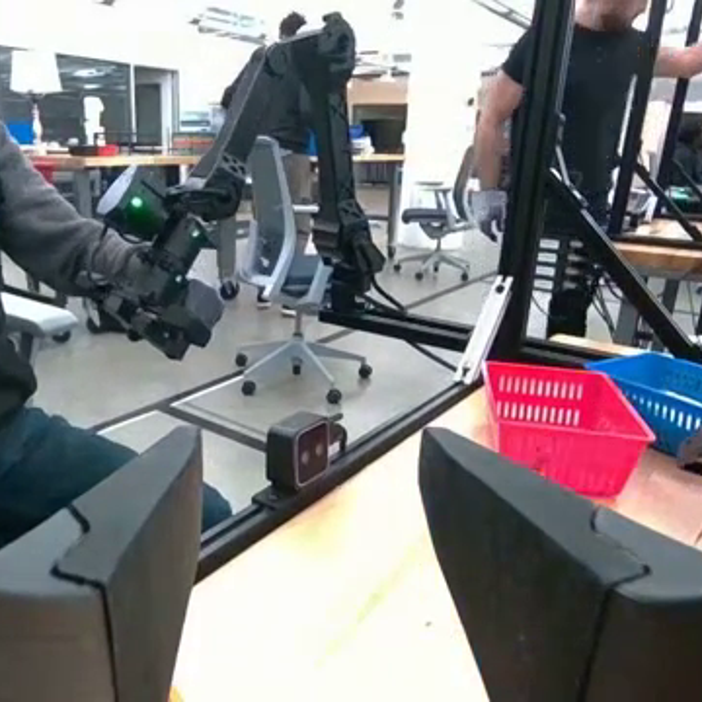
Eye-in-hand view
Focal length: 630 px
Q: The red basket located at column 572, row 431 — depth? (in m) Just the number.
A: 0.481
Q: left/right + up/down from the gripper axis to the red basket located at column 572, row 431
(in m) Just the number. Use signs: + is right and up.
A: +0.227, -0.173
